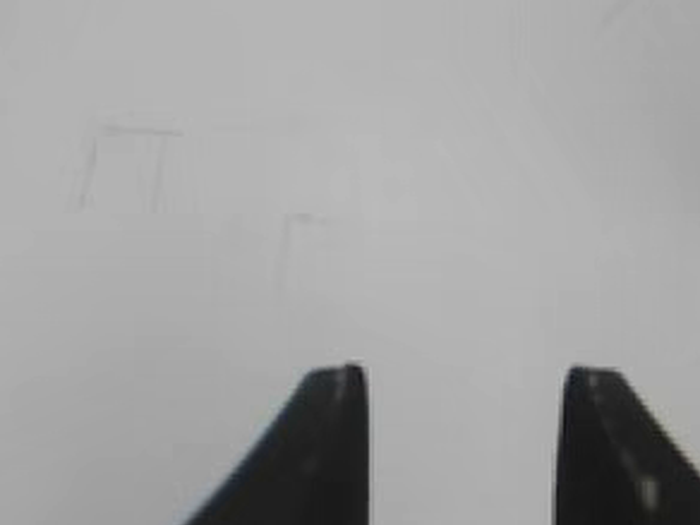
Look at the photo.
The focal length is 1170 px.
1. Estimate depth: point (526, 519). Use millimetres.
About 313 millimetres.
2. Is point (629, 104) or point (10, 324) the nearer one?
Going with point (10, 324).
3. What depth would a depth sensor at the camera report for point (142, 118) in millimetres?
About 391 millimetres from the camera.
4. Which one is closer up, point (63, 25) or point (344, 389)?
Point (344, 389) is nearer the lens.
5. i need the depth for point (293, 99)
Use millimetres.
I'd estimate 397 millimetres.
